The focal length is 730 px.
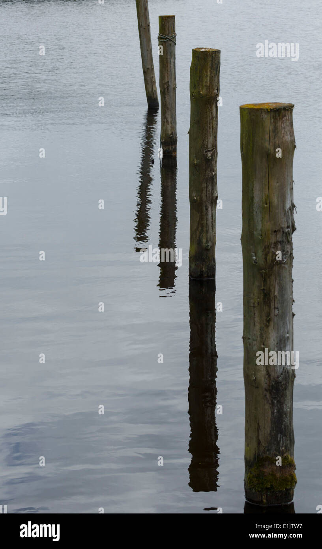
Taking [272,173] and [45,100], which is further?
[45,100]

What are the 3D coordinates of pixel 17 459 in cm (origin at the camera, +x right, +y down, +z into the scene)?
(-114, 147, 584)

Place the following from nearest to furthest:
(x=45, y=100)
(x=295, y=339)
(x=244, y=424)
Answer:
(x=244, y=424) < (x=295, y=339) < (x=45, y=100)

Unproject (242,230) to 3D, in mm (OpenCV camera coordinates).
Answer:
(565, -303, 5086)

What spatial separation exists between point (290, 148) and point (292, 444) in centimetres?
202

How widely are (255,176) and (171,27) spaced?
871 centimetres

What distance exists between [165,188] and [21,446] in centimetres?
768

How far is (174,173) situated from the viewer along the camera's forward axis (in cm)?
1390

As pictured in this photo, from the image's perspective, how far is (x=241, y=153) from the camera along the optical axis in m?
4.95

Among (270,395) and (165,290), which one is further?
(165,290)

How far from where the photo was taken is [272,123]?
4.65m

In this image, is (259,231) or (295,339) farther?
(295,339)

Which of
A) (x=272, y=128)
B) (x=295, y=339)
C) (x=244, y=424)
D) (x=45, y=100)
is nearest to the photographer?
(x=272, y=128)

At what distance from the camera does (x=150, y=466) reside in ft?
18.7

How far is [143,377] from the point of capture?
700 centimetres

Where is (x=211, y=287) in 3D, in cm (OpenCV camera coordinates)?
(61, 15, 878)

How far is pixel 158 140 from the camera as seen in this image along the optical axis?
16422 mm

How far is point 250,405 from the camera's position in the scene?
16.5ft

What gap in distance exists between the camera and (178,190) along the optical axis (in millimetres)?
12852

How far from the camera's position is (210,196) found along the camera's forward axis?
832cm

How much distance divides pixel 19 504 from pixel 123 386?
1777 mm

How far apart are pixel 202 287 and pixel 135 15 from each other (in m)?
34.2
